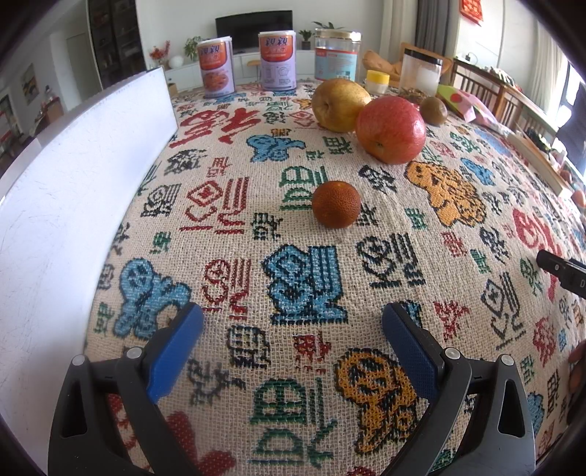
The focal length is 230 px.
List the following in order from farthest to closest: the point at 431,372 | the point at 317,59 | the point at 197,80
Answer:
the point at 197,80 → the point at 317,59 → the point at 431,372

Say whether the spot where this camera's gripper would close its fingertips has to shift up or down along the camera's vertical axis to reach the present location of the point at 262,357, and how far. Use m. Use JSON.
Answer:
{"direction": "down", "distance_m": 0.021}

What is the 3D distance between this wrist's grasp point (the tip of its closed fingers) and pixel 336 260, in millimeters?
37

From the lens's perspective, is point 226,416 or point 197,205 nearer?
point 226,416

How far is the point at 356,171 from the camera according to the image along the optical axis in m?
0.185

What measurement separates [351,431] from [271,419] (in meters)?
0.038

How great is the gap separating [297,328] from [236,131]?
0.227 meters

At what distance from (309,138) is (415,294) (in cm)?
18.4

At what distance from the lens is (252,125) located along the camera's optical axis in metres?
0.249

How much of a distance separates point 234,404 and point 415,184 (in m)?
0.212

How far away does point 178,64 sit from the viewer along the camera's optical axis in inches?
70.68

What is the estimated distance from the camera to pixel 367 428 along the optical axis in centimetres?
7.5

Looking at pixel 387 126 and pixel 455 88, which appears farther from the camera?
pixel 455 88

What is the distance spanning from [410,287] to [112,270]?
20.3 cm

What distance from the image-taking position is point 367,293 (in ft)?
0.391

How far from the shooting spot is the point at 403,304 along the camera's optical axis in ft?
0.371

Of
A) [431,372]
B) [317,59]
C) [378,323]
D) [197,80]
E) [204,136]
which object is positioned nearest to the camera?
[431,372]

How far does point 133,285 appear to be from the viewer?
12.2cm

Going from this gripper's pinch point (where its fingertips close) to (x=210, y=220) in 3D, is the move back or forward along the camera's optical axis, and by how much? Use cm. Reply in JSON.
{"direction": "forward", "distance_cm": 2.4}

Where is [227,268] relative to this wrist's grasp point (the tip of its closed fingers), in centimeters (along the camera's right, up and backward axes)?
(-3.7, 2.0, 0.0)

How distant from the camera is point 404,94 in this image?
35.1 centimetres

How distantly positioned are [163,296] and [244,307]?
5.2 cm

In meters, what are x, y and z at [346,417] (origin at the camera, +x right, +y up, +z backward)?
(0.026, -0.082, -0.080)

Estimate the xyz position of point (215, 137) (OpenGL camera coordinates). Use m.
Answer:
(-0.087, 0.123, -0.234)

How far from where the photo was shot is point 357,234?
5.68 inches

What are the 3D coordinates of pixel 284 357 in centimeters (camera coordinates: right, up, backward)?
(-0.3, -5.6, -10.0)

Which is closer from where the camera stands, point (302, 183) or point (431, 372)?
point (431, 372)
